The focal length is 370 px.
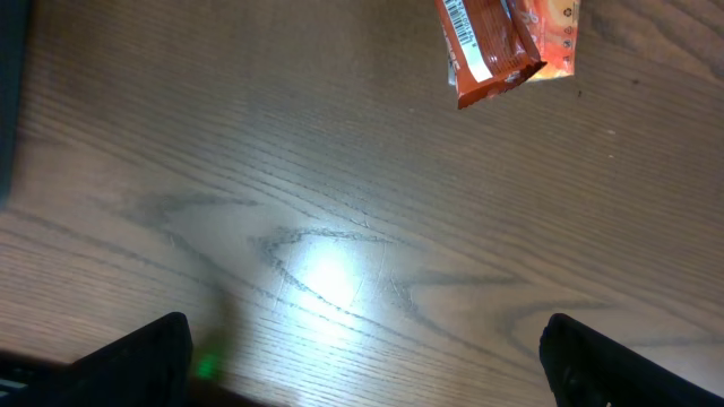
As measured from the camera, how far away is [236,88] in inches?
9.90

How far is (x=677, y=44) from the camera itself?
24.4 cm

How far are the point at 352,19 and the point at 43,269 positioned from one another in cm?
31.0

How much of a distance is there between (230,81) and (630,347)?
396mm

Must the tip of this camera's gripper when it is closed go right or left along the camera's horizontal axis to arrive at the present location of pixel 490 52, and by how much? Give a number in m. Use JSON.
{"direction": "right", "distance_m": 0.070}

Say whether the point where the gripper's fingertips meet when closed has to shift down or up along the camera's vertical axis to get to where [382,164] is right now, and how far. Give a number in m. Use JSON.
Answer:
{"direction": "up", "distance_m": 0.063}

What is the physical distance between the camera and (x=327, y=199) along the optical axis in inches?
10.90

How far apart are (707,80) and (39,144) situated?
47.4 centimetres

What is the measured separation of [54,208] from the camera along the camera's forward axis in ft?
0.91

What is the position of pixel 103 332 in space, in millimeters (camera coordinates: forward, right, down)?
(313, -225, 111)

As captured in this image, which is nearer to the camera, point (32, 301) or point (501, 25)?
point (501, 25)

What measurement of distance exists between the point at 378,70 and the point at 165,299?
0.816ft

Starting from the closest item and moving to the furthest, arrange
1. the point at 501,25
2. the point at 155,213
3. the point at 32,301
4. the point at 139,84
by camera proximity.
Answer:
the point at 501,25 → the point at 139,84 → the point at 155,213 → the point at 32,301

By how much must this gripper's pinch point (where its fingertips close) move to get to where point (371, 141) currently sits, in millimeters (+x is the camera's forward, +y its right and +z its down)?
(168, 6, -78)

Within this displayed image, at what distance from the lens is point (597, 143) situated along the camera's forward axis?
0.869ft

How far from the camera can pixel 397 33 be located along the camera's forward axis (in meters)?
0.24

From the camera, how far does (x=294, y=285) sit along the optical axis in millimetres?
299

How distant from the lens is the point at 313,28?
0.788ft

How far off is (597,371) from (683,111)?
0.28 m

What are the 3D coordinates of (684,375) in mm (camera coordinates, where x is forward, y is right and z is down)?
(332, 292, 157)

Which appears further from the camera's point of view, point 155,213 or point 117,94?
point 155,213

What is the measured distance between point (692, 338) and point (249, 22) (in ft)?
1.45

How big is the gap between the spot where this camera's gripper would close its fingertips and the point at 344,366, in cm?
25.7

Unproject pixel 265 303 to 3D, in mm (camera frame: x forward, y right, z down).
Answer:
(304, -82, 82)

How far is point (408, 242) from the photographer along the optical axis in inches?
11.36

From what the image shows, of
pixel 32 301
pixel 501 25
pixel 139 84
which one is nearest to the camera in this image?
pixel 501 25

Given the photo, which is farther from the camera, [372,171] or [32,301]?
[32,301]
